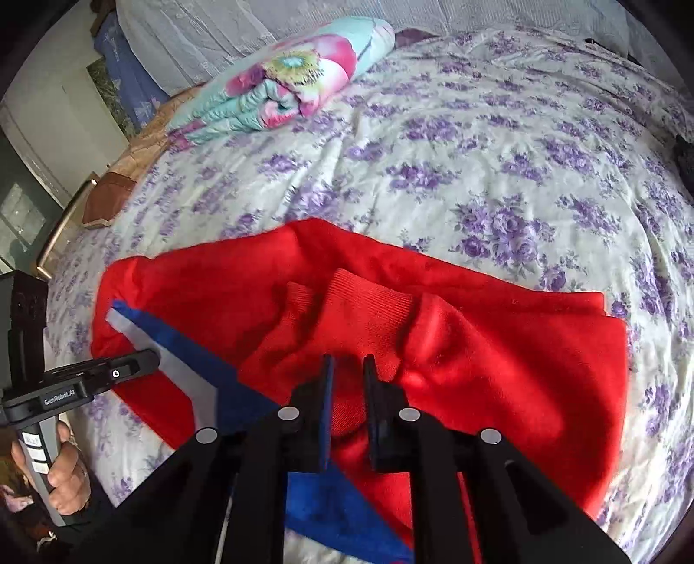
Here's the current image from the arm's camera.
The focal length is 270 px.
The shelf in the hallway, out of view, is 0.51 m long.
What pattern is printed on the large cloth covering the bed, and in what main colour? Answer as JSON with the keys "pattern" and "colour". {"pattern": "floral", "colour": "purple"}
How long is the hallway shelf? The hallway shelf is 0.51 m long.
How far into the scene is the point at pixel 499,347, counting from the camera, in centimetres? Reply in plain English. 10.9cm.
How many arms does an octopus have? Eight arms
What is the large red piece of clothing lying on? The red piece of clothing is lying on a bed cover.
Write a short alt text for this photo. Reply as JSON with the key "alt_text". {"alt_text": "A black gripper reaches over a red garment with blue and white panels lying on a flowered bed cover."}
